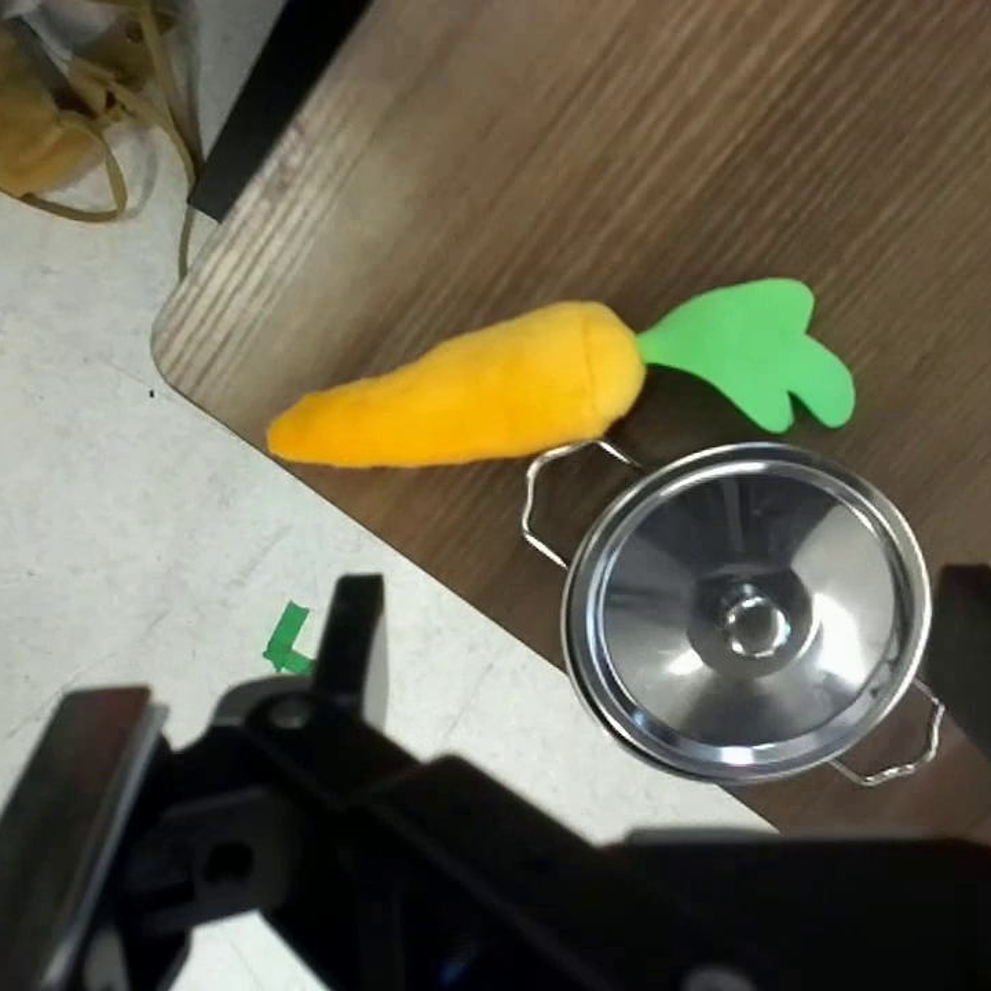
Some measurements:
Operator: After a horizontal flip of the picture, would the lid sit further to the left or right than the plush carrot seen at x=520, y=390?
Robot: Left
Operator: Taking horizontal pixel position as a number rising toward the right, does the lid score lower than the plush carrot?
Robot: No
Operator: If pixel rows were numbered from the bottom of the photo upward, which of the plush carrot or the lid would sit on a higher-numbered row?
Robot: The plush carrot
